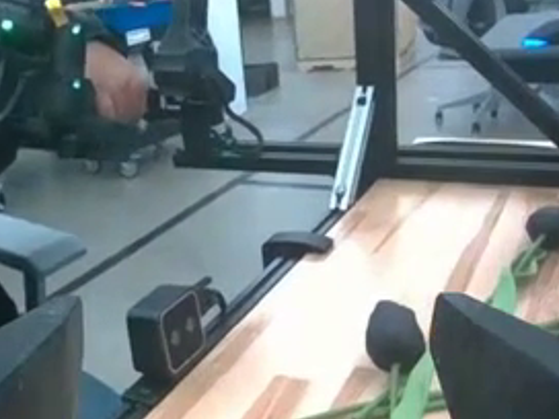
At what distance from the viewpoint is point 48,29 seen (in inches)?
24.43

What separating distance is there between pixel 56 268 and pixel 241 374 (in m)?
0.63

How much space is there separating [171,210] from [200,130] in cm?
238.9

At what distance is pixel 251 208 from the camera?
10.576 ft

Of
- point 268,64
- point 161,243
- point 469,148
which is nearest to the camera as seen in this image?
point 469,148

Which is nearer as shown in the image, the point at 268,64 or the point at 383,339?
the point at 383,339

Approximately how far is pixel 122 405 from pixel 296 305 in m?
0.17

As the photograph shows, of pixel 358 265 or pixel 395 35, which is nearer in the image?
pixel 358 265

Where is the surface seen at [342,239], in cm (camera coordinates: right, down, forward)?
(5.6, 2.8, 63.6)

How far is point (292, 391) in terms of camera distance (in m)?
0.42

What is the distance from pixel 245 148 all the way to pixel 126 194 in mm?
2744

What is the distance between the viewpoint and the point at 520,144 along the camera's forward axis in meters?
0.81

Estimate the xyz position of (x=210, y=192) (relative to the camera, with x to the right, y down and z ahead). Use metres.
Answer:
(-0.364, -0.091, 3.445)

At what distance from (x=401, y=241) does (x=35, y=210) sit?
3.08 meters

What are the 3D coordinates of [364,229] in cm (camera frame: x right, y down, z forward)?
(7.9, 1.8, 65.4)

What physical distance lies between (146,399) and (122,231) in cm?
267.2

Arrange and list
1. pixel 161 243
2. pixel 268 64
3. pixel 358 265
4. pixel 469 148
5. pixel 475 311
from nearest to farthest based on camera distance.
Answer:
pixel 475 311, pixel 358 265, pixel 469 148, pixel 161 243, pixel 268 64

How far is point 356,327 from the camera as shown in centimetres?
48.1

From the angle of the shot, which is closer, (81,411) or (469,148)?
(81,411)

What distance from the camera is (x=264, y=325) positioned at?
491mm

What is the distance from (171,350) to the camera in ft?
1.36

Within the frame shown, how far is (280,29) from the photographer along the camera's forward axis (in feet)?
18.21

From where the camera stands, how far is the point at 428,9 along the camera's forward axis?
71.6 cm
